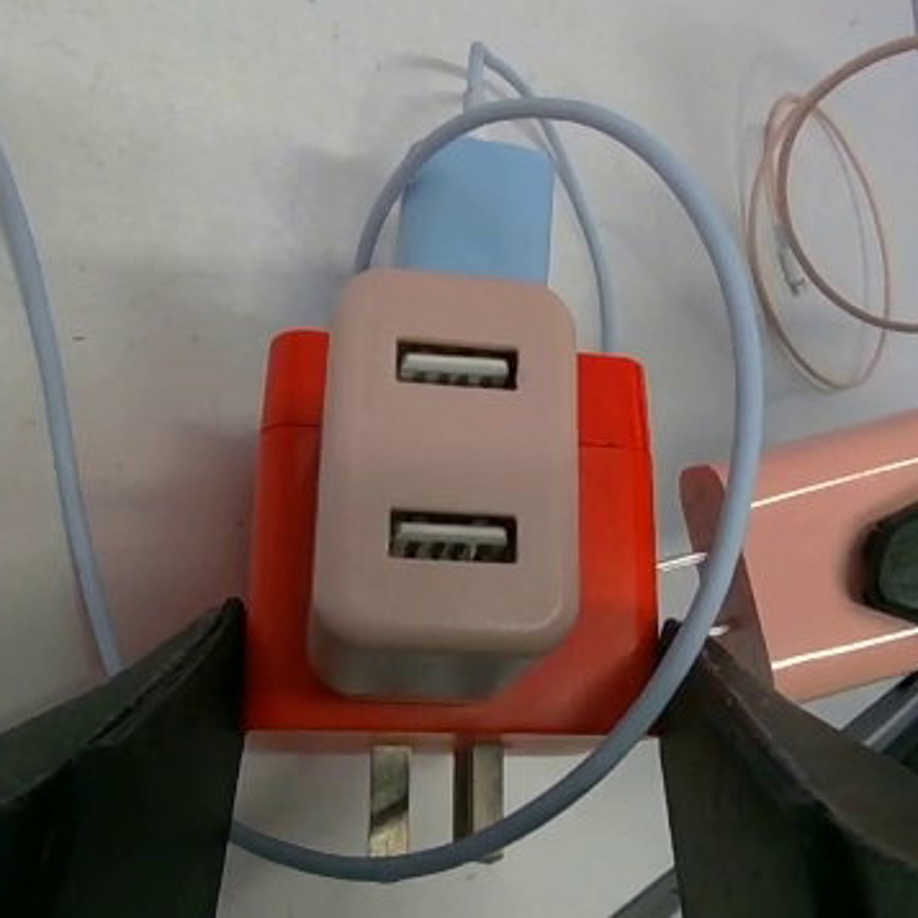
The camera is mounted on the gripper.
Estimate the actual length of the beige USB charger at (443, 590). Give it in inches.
1.9 in
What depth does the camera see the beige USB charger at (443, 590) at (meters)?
0.101 m
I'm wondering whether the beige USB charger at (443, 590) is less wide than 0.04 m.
Yes
